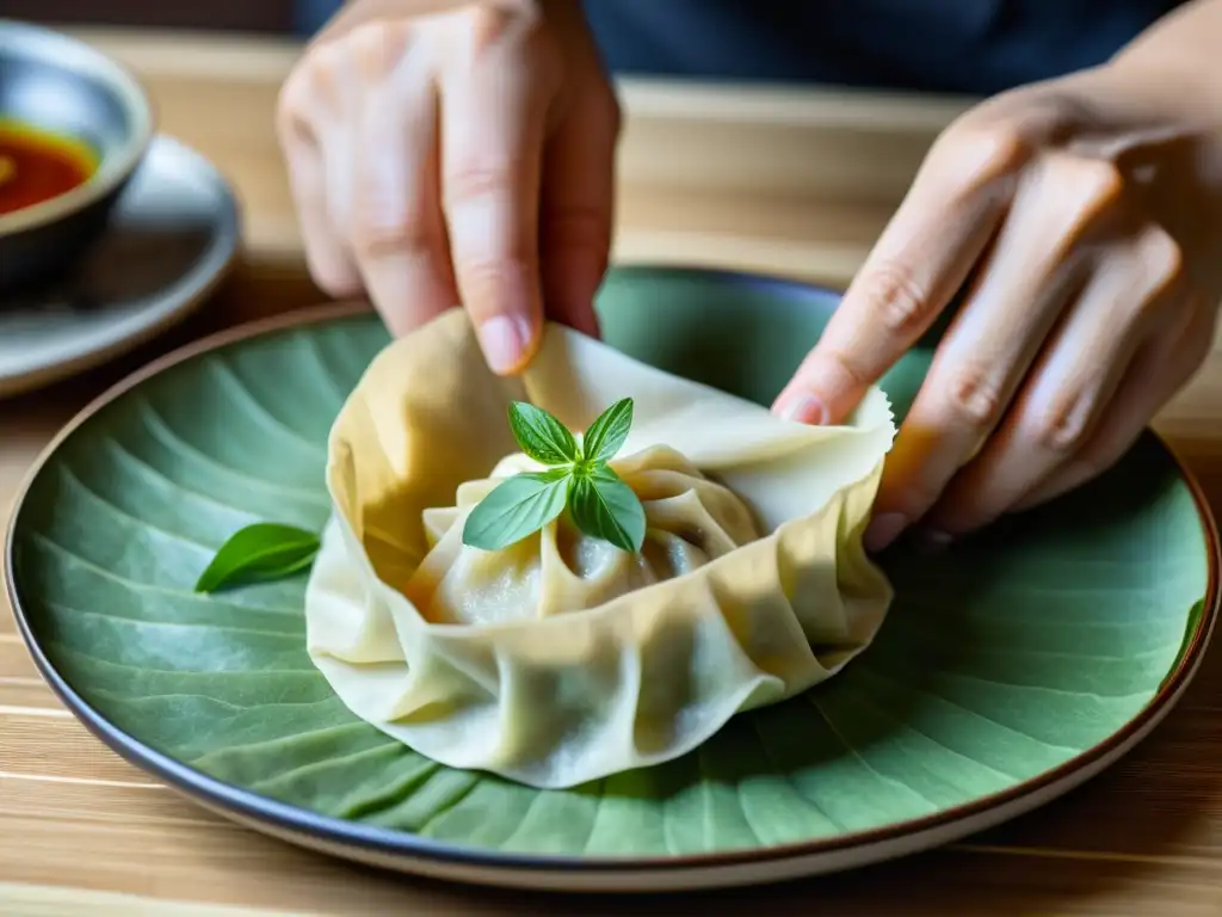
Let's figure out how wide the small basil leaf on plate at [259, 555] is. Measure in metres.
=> The small basil leaf on plate at [259, 555] is approximately 0.014 metres in width.
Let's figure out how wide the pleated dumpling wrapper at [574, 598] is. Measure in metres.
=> The pleated dumpling wrapper at [574, 598] is approximately 0.128 metres in width.
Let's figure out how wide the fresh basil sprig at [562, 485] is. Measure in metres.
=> The fresh basil sprig at [562, 485] is approximately 0.041 metres in width.
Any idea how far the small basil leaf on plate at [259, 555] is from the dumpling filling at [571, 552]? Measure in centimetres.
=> A string stretched from the small basil leaf on plate at [259, 555] to the dumpling filling at [571, 552] would measure 7.8 centimetres.
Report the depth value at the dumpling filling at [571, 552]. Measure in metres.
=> The camera is separated from the dumpling filling at [571, 552] by 0.516 metres.
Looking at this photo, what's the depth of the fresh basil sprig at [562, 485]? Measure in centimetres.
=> The camera sees the fresh basil sprig at [562, 485] at a depth of 49.9 centimetres.
